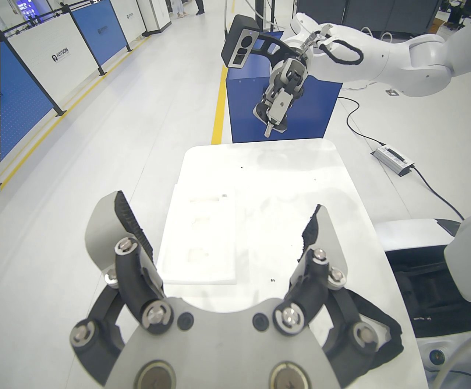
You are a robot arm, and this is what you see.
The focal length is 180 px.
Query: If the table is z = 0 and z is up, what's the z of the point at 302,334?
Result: around 39.5 centimeters
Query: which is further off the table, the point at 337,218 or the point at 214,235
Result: the point at 214,235
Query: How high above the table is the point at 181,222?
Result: around 3.2 centimeters
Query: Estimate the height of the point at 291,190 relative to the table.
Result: around 0.0 centimeters
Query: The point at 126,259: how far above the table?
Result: around 40.0 centimeters
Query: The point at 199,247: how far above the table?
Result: around 2.7 centimeters
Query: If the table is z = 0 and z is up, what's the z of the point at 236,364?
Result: around 40.0 centimeters
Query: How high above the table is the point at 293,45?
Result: around 37.7 centimeters
